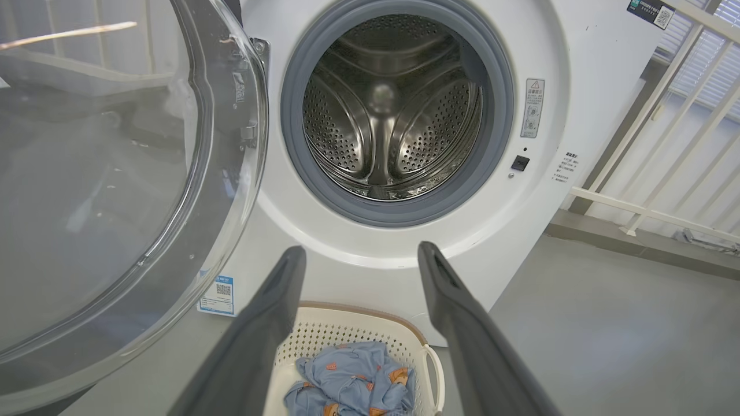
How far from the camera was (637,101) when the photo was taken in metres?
1.14

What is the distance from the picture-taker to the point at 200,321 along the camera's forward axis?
0.55m

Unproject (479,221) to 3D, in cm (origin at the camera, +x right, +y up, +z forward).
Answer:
(18.3, -3.1, 47.1)

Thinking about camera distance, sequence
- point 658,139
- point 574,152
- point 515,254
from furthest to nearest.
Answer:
point 658,139 → point 515,254 → point 574,152

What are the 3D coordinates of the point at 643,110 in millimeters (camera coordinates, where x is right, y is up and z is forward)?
(1168, 394, 1161)

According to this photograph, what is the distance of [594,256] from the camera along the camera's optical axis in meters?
1.26

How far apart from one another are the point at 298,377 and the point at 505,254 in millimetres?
421

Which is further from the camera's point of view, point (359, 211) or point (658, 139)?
point (658, 139)

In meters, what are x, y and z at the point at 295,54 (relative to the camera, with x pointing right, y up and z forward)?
(-0.088, 0.181, 0.343)

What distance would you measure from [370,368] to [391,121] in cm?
51.3

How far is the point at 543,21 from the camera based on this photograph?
1.076 ft

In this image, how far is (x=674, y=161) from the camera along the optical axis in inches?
49.81

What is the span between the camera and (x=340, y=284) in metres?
0.51

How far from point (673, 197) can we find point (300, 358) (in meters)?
1.86

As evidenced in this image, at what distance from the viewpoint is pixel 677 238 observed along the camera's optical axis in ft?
4.94

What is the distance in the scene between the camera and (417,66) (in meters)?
0.58

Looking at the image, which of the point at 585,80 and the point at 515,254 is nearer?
the point at 585,80

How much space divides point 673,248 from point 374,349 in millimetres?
1811

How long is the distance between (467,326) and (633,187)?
1.79 meters

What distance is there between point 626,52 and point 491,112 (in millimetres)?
173

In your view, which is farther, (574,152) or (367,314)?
(367,314)

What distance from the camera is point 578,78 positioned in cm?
35.3

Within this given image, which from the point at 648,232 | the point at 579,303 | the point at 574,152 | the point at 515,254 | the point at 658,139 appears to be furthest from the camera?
the point at 648,232
